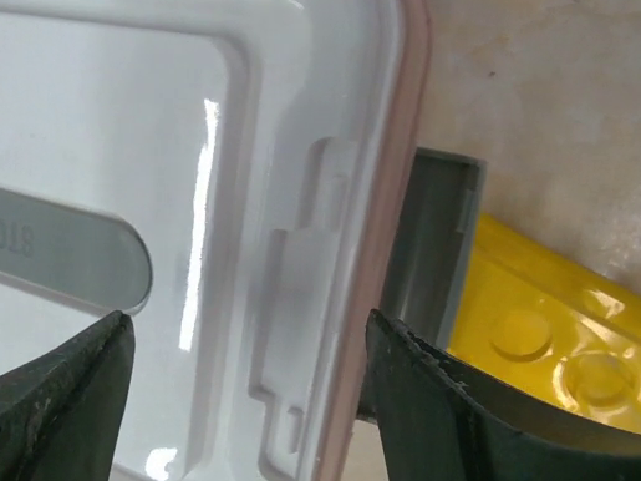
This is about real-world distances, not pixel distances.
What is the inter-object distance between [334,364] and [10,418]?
4.10 inches

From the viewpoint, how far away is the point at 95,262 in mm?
178

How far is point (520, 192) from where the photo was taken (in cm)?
28.5

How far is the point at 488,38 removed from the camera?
0.896 ft

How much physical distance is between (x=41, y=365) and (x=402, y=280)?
0.111 meters

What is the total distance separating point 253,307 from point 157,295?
0.035 m

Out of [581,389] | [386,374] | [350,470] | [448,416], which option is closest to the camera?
[448,416]

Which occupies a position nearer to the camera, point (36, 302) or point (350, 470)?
point (36, 302)

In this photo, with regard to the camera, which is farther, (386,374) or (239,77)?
(239,77)

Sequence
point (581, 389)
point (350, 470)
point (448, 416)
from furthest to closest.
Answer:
point (350, 470) → point (581, 389) → point (448, 416)

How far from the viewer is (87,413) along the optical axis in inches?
4.04

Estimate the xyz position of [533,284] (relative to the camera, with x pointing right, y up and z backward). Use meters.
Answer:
(0.078, -0.016, -0.208)

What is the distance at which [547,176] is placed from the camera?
0.920 feet

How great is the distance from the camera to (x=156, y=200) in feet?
0.542

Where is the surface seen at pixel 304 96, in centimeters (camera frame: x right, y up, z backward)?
(-0.5, 3.8, -14.4)

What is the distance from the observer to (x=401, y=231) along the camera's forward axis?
0.563 ft

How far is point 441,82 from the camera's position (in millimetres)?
283

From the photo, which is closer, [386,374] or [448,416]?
[448,416]

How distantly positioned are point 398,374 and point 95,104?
0.122 metres

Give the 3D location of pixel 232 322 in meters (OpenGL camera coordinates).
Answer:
(-0.028, -0.026, -0.168)

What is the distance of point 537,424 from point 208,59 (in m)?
0.122

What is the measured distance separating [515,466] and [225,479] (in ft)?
0.456

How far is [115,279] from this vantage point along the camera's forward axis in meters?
0.177
